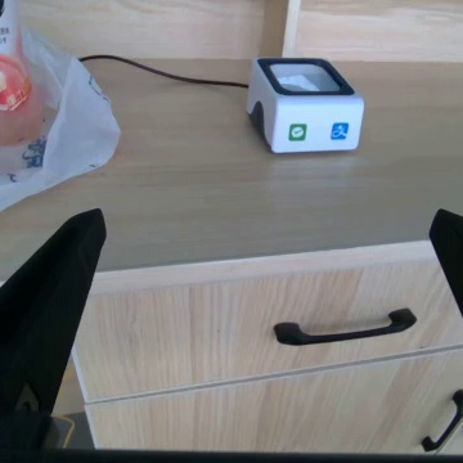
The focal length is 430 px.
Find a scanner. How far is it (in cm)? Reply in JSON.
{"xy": [304, 104], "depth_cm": 39.7}
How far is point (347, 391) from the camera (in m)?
0.44
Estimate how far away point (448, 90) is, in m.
0.64
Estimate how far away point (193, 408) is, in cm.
40.0
